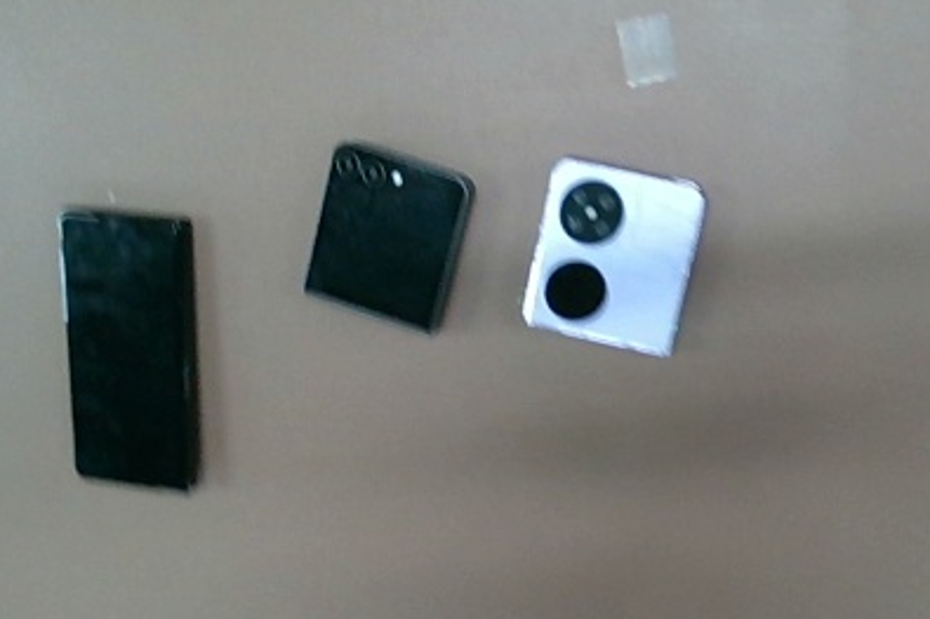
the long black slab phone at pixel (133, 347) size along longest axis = 15.7 cm
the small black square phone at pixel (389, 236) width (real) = 7.2 cm
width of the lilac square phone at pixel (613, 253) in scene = 7.6 cm
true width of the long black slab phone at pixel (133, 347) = 7.3 cm
